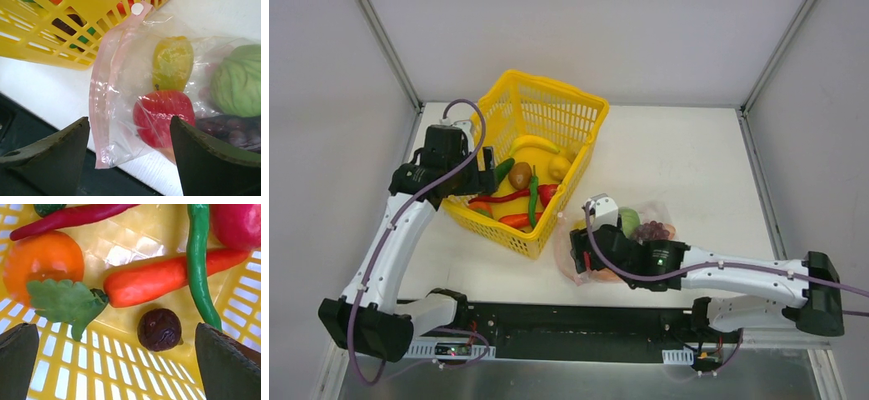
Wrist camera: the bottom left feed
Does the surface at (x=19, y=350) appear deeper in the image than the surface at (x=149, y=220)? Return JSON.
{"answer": false}

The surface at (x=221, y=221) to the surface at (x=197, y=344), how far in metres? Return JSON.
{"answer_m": 0.201}

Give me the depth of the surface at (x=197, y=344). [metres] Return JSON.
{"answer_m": 0.150}

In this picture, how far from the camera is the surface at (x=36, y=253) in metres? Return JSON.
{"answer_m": 0.276}

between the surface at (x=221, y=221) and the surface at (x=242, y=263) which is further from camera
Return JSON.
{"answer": "surface at (x=242, y=263)"}

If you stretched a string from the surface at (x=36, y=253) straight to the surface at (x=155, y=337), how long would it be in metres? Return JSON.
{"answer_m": 0.154}

